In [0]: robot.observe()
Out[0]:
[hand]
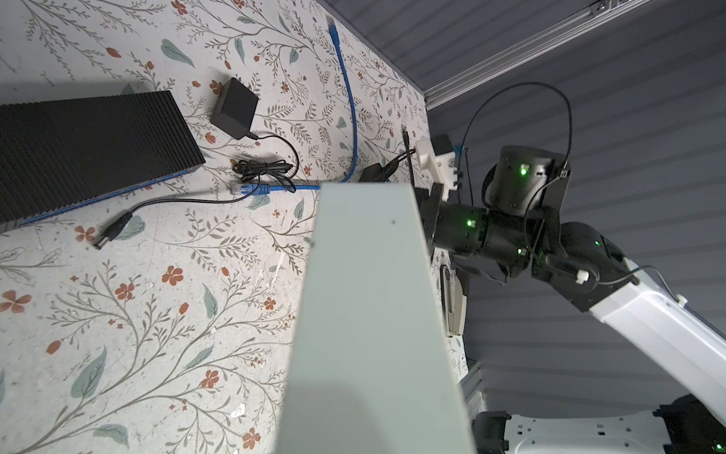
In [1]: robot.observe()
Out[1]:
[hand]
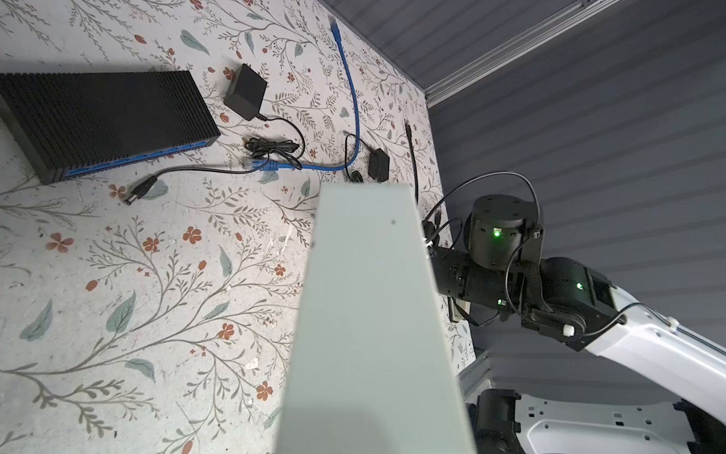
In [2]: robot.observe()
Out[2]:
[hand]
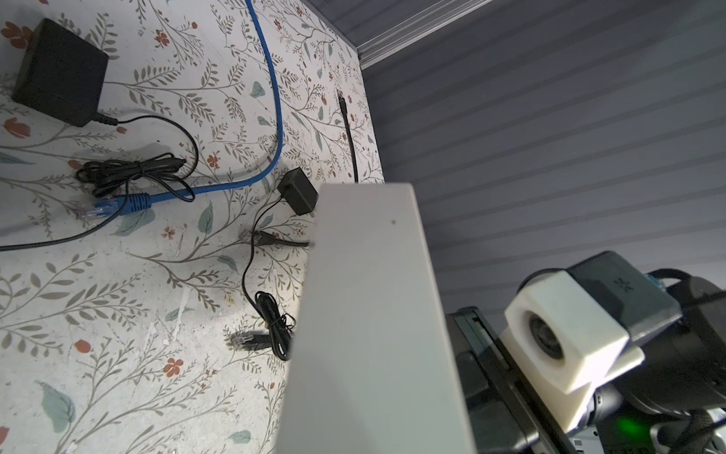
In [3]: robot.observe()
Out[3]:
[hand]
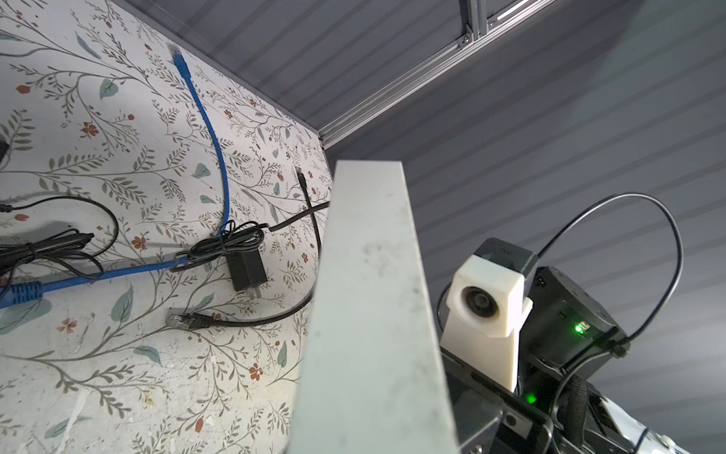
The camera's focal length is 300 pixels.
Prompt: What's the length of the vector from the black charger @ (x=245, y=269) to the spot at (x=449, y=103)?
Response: 61.1 centimetres

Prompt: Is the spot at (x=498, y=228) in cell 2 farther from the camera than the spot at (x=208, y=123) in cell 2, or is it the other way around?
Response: the spot at (x=498, y=228) in cell 2

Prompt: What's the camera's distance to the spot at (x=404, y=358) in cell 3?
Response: 4.8 centimetres

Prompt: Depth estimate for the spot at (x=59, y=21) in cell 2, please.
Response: 21.6 centimetres

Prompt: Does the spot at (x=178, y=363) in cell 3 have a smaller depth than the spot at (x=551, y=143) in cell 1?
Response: yes

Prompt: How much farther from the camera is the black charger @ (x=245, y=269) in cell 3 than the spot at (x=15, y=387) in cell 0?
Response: 17.7 centimetres

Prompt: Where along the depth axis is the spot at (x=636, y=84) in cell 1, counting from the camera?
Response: 64.3 centimetres

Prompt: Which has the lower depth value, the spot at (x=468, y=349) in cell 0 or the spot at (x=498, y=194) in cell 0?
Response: the spot at (x=498, y=194) in cell 0

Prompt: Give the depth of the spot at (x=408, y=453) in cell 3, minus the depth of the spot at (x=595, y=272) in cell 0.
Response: -25.1 centimetres

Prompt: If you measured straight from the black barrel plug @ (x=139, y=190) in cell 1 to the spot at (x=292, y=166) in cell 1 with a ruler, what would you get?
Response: 17.9 centimetres

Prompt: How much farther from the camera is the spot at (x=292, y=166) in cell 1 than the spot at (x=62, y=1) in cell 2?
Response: 18.2 centimetres

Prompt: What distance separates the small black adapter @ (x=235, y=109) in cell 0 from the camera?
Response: 32.1 centimetres

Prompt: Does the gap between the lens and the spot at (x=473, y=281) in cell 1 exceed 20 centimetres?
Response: yes

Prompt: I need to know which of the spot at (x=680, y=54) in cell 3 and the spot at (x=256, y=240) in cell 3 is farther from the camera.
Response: the spot at (x=680, y=54) in cell 3

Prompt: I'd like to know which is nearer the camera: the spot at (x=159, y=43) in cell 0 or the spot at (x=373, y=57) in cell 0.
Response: the spot at (x=159, y=43) in cell 0

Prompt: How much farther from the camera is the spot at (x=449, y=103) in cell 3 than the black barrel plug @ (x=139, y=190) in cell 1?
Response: 46.9 centimetres

